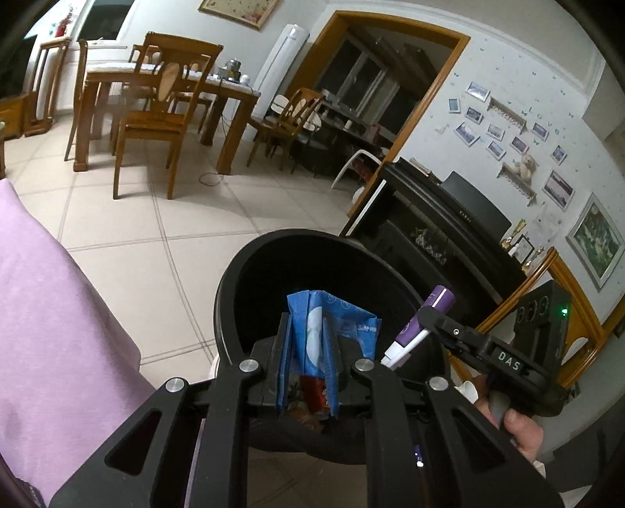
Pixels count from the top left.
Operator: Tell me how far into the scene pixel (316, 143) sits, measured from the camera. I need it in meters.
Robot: 2.71 m
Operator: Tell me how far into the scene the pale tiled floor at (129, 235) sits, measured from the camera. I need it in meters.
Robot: 1.04 m
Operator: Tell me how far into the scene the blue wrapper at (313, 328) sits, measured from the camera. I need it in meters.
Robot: 0.11 m
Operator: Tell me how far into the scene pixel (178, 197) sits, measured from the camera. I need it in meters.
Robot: 1.46 m
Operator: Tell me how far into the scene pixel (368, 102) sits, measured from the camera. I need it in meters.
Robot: 4.08 m
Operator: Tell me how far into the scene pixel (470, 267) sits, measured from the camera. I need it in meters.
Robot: 1.23 m
